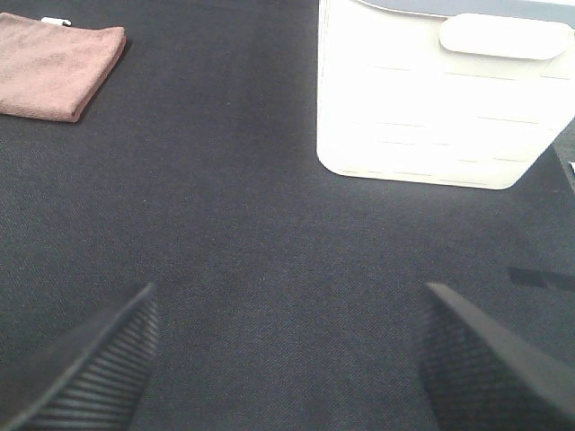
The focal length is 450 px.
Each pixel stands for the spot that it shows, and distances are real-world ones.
<question>What is the Euclidean distance between the spot at pixel x=460, y=292 and the spot at pixel x=39, y=243?</question>
<answer>14.2 in</answer>
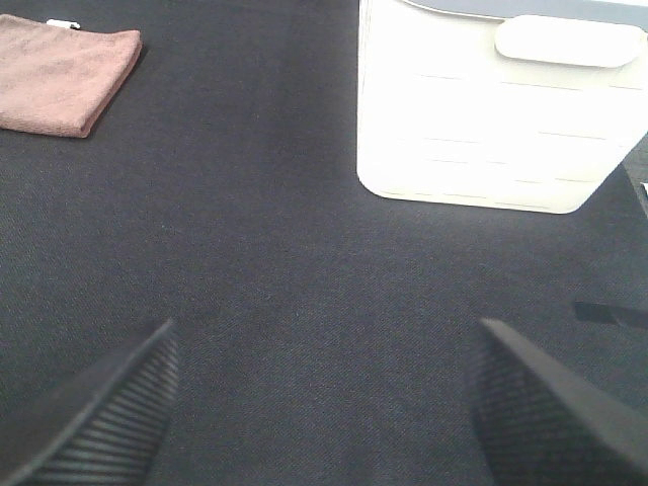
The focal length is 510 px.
<question>What is the Euclidean distance between the spot at pixel x=630, y=148 and the spot at pixel x=447, y=435?</question>
<answer>9.8 in</answer>
